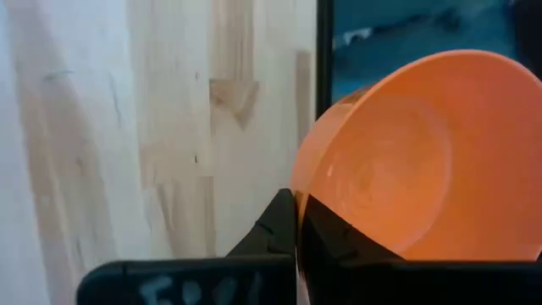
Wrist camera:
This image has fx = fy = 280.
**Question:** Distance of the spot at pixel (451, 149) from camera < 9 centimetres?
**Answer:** No

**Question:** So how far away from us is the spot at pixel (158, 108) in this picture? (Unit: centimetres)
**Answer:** 15.8 centimetres or so.

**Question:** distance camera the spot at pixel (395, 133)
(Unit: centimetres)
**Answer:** Roughly 13.6 centimetres.

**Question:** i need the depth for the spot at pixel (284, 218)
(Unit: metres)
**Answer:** Around 0.080 metres.

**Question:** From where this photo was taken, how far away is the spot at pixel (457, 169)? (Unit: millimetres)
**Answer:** 144 millimetres from the camera.

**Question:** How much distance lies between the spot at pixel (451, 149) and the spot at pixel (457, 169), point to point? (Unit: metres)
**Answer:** 0.011 metres

